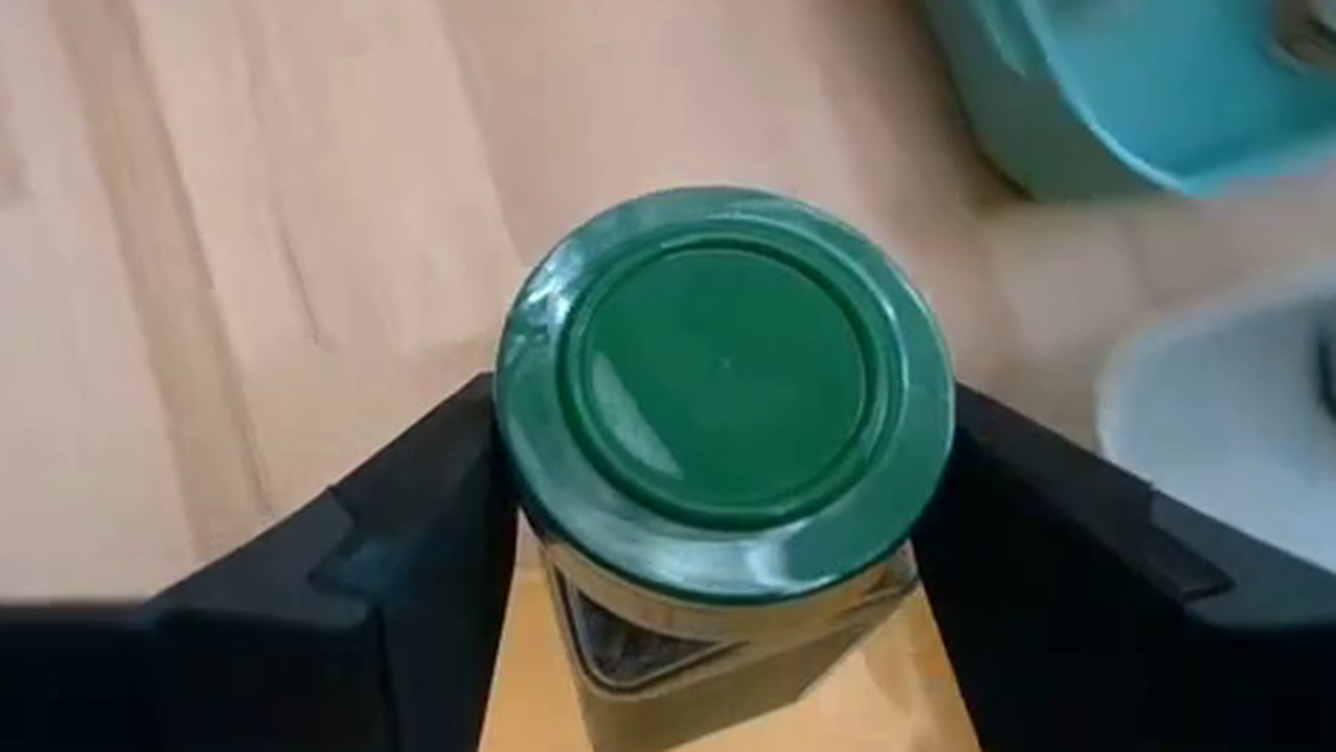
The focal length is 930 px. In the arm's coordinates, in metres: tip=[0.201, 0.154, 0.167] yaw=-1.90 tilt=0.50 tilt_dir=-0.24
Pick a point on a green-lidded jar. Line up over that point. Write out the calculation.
Green-lidded jar: pixel (721, 412)
Going straight down, the gripper lands at: (721, 412)
Gap right in the picture ≈ -0.001 m
Gap up in the picture ≈ 0.001 m
Picture right, in the arm's axes = (cos(yaw), sin(yaw)) = (cos(-1.90), sin(-1.90)) = (-0.323, -0.946)
Picture up, in the arm's axes = (-sin(yaw), cos(yaw)) = (0.946, -0.323)
Move = gap right × picture right + gap up × picture up = -0.001 × (-0.323, -0.946) + 0.001 × (0.946, -0.323) = (0.001, 0.001) m
Target = tip + move = (0.201, 0.154) + (0.001, 0.001) = (0.202, 0.155) m
Length of the move = √(0.001² + 0.001²) = 0.001 m
Lined up already (within 0.02 m)? 0.001 < 0.02, so yes
